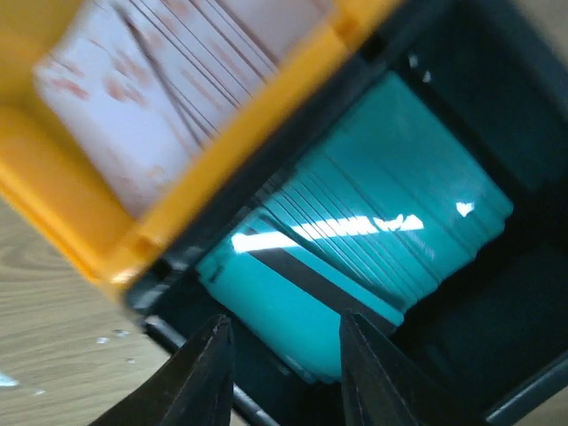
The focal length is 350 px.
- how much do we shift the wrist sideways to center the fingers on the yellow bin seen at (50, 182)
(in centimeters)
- left by 10.4 centimeters
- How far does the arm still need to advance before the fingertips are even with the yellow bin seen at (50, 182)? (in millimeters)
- 71 millimeters
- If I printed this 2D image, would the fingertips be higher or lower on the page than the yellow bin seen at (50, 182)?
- lower
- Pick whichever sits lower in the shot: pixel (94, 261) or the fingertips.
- the fingertips
